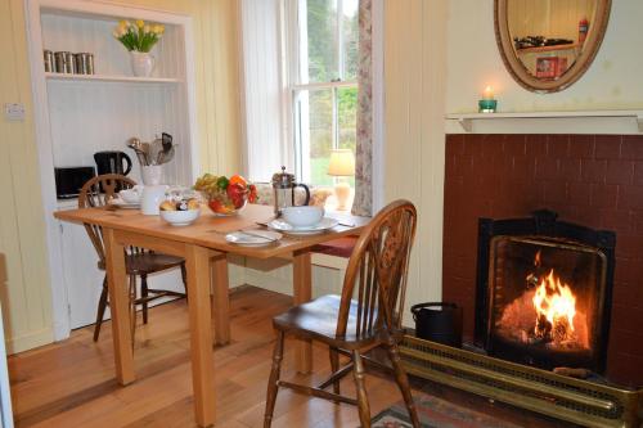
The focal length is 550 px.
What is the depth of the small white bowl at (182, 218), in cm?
225.0
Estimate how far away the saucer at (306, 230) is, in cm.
206.1
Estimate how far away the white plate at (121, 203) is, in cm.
270.5
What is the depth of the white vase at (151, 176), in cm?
307.0
